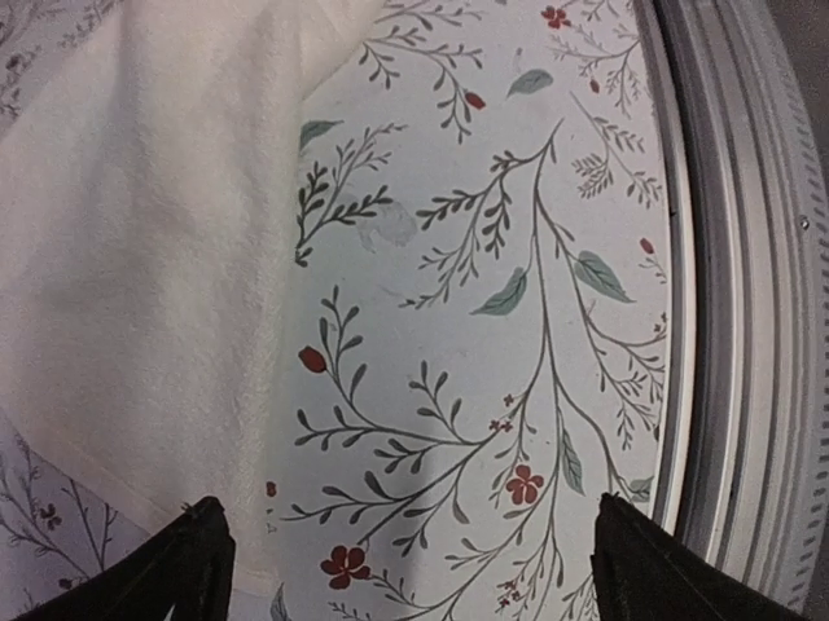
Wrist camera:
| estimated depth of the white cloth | 16.0 cm |
